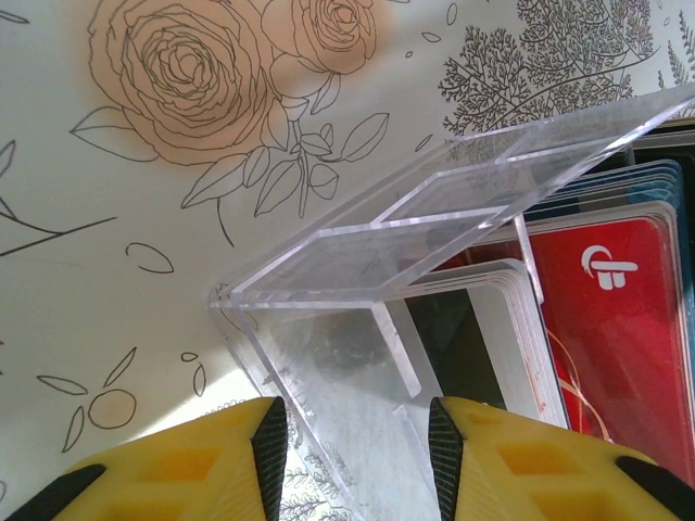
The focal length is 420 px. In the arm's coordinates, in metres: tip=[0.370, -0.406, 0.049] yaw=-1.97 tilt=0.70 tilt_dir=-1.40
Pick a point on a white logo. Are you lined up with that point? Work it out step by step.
White logo: at (609, 270)
Where the gripper would land, going straight down: (316, 388)
Error right in the image ≈ 0.035 m
Error up in the image ≈ 0.032 m
Image right, in the arm's axes = (cos(yaw), sin(yaw)) = (cos(-1.97), sin(-1.97)) = (-0.389, -0.921)
Image up, in the arm's axes = (-sin(yaw), cos(yaw)) = (0.921, -0.389)
Move = error right × image right + error up × image up = 0.035 × (-0.389, -0.921) + 0.032 × (0.921, -0.389) = (0.016, -0.045) m
Goal = tip + move = (0.370, -0.406) + (0.016, -0.045) = (0.386, -0.451) m
Distance to move = √(0.016² + (-0.045)²) = 0.048 m
Lined up (within 0.02 m)? 0.048 ≥ 0.02, so no
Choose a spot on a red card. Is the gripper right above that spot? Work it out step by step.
Red card: at (611, 317)
Where the gripper would land, going straight down: (316, 388)
Error right in the image ≈ 0.038 m
Error up in the image ≈ 0.023 m
Image right, in the arm's axes = (cos(yaw), sin(yaw)) = (cos(-1.97), sin(-1.97)) = (-0.389, -0.921)
Image up, in the arm's axes = (-sin(yaw), cos(yaw)) = (0.921, -0.389)
Move = error right × image right + error up × image up = 0.038 × (-0.389, -0.921) + 0.023 × (0.921, -0.389) = (0.006, -0.044) m
Goal = tip + move = (0.370, -0.406) + (0.006, -0.044) = (0.376, -0.450) m
Distance to move = √(0.006² + (-0.044)²) = 0.044 m
Lined up (within 0.02 m)? 0.044 ≥ 0.02, so no
